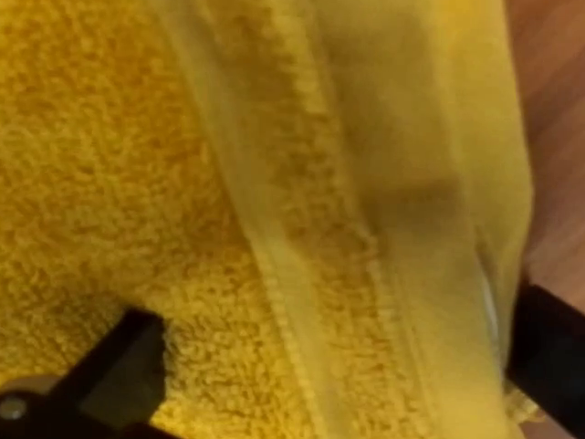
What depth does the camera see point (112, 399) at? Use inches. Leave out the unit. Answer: 4.1
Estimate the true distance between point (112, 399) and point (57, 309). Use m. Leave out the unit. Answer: 0.047
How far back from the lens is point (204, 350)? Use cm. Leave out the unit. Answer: 15.0
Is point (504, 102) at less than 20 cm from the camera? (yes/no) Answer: yes
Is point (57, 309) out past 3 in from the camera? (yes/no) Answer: yes
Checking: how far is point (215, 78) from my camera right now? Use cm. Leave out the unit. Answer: 12.6
